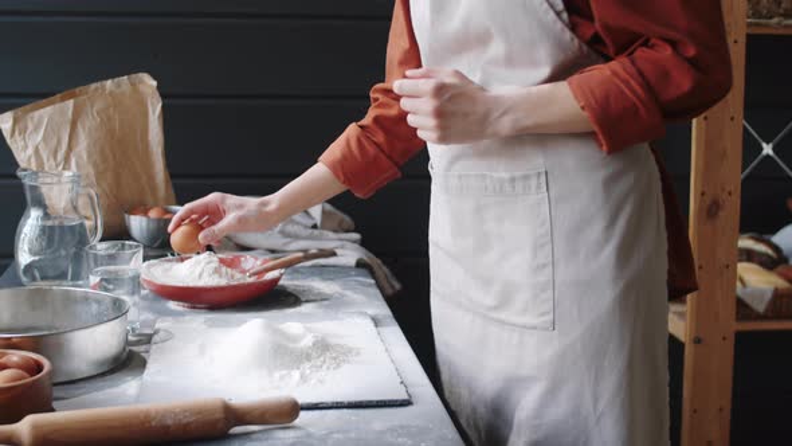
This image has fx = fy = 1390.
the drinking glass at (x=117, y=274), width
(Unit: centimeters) I'd estimate 8.2 centimeters.
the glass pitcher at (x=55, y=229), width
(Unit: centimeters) I'd estimate 12.5 centimeters.
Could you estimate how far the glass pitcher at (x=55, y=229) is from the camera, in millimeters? 2084 millimeters or so.
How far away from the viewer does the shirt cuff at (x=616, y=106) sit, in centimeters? Depth: 170.6 centimeters.
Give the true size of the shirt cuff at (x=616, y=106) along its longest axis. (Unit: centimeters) Somewhere around 11.9 centimeters.
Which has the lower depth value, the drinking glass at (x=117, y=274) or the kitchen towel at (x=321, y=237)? The drinking glass is in front.
